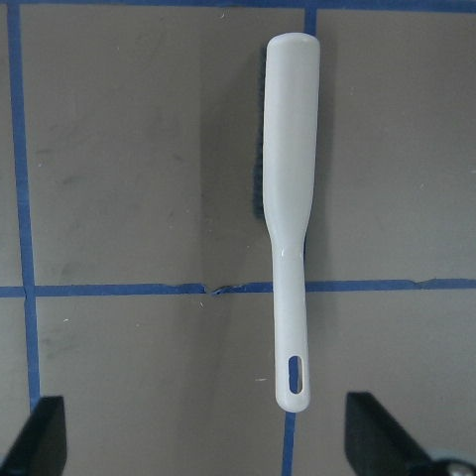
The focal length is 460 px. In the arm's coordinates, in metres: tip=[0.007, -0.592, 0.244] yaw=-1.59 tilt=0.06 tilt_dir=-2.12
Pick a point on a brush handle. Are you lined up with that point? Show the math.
Brush handle: pixel (291, 99)
Spot straight below the gripper: (168, 270)
Offset right in the image ≈ 0.086 m
Offset up in the image ≈ 0.135 m
Image right, in the arm's axes = (cos(yaw), sin(yaw)) = (cos(-1.59), sin(-1.59)) = (-0.019, -1.000)
Image up, in the arm's axes = (-sin(yaw), cos(yaw)) = (1.000, -0.019)
Move = offset right * image right + offset up * image up = 0.086 * (-0.019, -1.000) + 0.135 * (1.000, -0.019) = (0.133, -0.089) m
Target = tip + move = (0.007, -0.592) + (0.133, -0.089) = (0.140, -0.681) m
Distance to move = sqrt(0.133^2 + (-0.089)^2) = 0.160 m
Lined up (within 0.02 m)? 0.160 >= 0.02, so no
